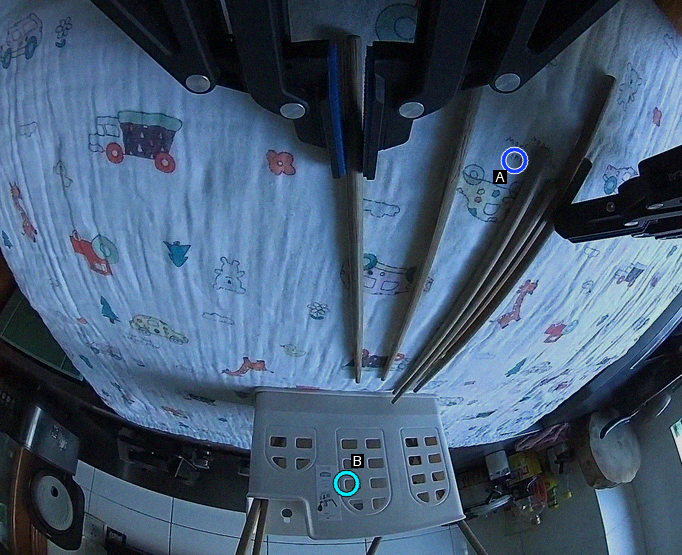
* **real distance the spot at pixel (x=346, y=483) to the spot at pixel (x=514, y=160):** 26 centimeters.
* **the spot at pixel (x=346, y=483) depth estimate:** 22 centimeters.
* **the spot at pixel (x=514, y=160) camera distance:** 12 centimeters.
